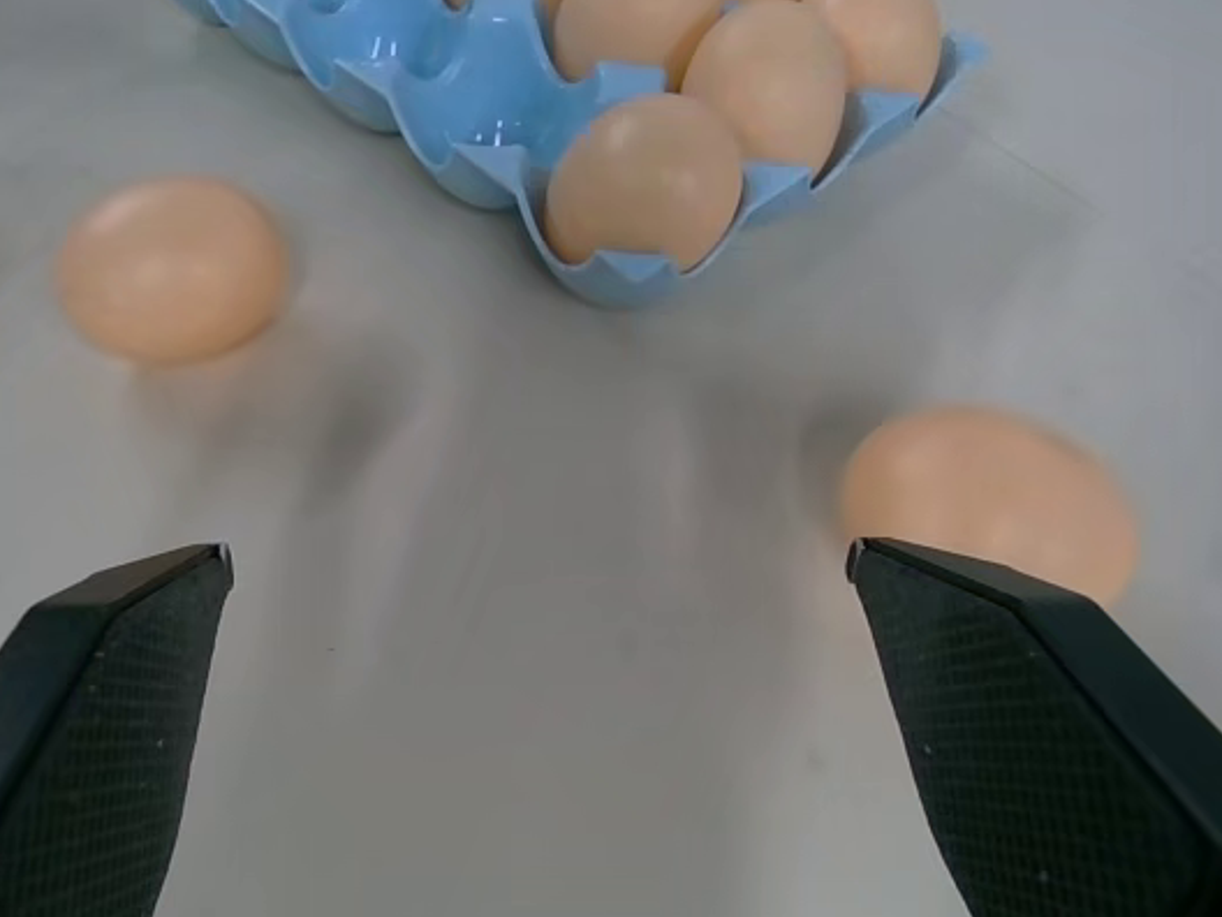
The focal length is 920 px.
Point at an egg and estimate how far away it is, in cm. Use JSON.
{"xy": [977, 482], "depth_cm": 16.9}
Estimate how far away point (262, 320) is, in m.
0.21
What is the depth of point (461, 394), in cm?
21.4
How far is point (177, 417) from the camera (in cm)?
21.0
